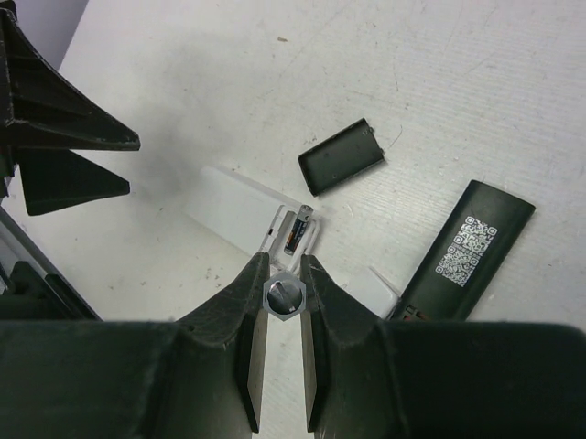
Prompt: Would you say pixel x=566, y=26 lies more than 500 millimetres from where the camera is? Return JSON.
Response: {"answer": false}

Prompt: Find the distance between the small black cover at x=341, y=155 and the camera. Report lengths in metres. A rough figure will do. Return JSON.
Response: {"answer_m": 0.28}

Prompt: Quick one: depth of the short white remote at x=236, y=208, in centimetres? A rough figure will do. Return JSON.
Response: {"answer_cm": 31}

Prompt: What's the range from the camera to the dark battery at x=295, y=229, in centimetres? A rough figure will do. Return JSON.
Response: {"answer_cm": 28}

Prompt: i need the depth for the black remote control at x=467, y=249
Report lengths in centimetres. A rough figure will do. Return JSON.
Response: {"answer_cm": 22}

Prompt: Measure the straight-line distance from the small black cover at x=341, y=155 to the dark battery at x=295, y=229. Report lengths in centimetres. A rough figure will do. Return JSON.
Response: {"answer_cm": 7}

